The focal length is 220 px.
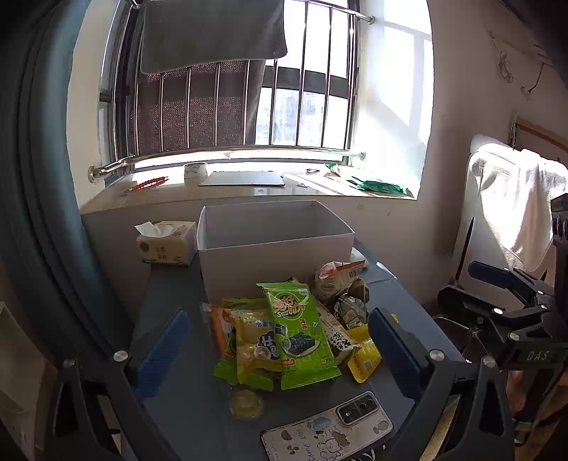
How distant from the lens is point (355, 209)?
674 millimetres

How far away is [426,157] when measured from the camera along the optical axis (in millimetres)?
629

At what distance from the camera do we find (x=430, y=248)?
877mm

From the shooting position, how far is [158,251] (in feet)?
1.485

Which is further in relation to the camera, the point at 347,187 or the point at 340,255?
the point at 347,187

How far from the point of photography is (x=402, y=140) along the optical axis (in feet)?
2.380

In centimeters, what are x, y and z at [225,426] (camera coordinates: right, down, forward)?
(-6.9, 22.9, 19.8)

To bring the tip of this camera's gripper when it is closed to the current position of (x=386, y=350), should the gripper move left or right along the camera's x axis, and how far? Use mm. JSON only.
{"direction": "right", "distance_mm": 50}

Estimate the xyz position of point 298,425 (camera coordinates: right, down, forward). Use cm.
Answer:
(2.3, 22.1, 20.1)

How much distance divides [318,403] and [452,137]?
0.989 m

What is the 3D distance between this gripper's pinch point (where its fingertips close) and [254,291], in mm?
265

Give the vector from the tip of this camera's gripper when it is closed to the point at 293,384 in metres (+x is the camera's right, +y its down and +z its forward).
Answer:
(0.016, 0.119, 0.076)

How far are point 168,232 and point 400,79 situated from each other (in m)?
1.040

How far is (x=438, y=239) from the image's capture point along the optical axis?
2.843 ft

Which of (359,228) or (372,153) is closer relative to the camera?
(359,228)

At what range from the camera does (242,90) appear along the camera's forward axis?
30.38 inches

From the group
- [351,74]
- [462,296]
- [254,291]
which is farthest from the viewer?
[351,74]

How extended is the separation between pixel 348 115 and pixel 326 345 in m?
1.128

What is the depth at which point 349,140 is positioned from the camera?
105.4 cm

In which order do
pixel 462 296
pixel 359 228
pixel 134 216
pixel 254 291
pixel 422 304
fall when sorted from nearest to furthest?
pixel 462 296 → pixel 254 291 → pixel 134 216 → pixel 359 228 → pixel 422 304

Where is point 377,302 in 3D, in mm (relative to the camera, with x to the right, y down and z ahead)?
(203, 119, 413)

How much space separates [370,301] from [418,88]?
0.820 meters

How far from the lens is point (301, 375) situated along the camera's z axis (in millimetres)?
212

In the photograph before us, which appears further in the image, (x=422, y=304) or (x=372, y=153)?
(x=422, y=304)

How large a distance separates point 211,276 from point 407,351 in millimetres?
328

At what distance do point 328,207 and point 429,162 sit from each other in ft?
1.525

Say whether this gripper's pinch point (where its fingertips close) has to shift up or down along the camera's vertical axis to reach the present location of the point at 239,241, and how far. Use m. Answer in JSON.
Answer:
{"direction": "up", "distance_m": 0.045}
